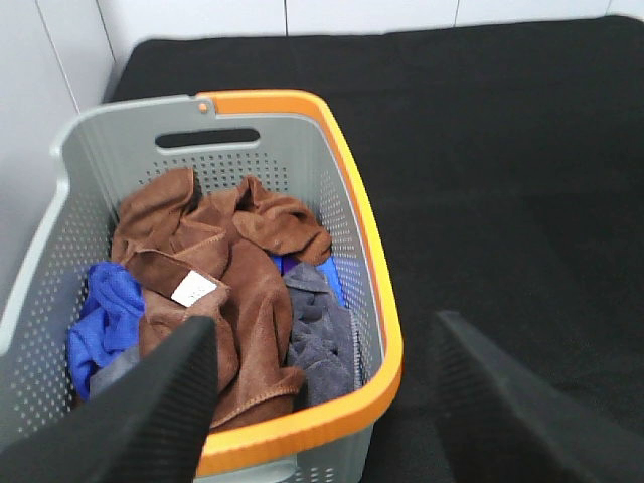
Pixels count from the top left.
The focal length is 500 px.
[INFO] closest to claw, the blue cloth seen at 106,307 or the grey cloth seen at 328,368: the grey cloth
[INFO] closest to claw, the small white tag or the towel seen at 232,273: the small white tag
